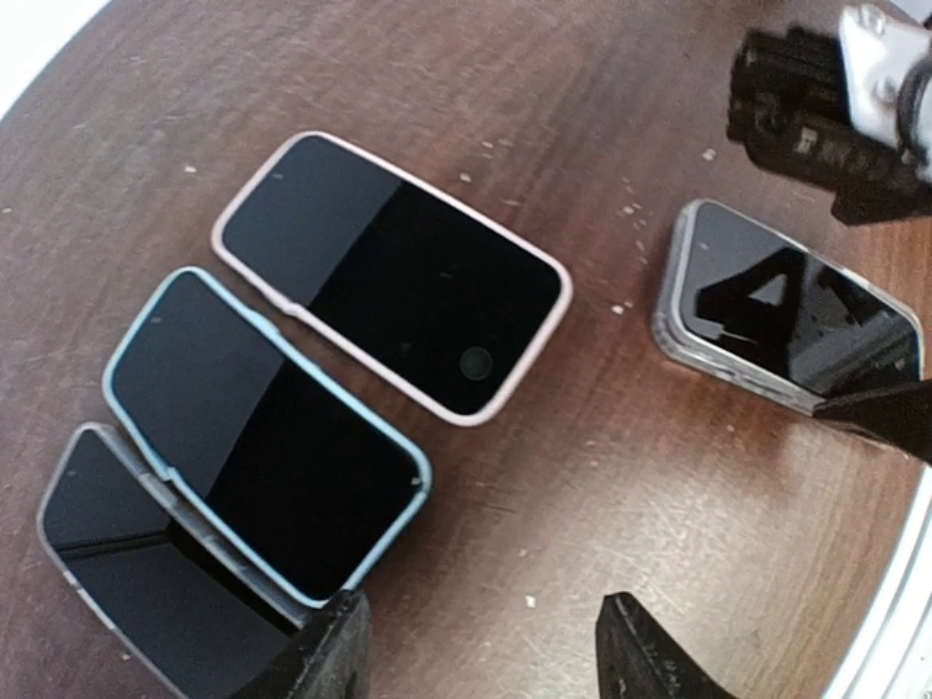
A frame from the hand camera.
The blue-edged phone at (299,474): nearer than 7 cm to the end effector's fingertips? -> nope
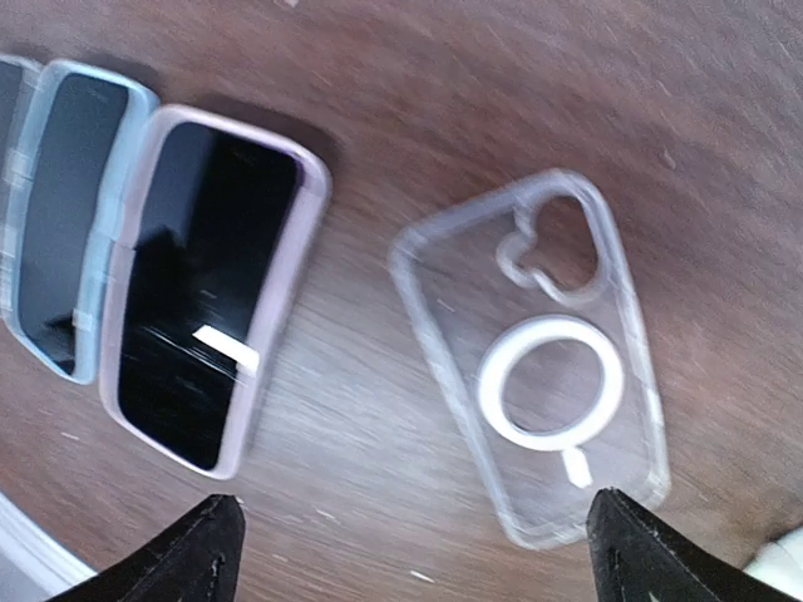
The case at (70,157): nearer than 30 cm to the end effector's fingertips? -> yep
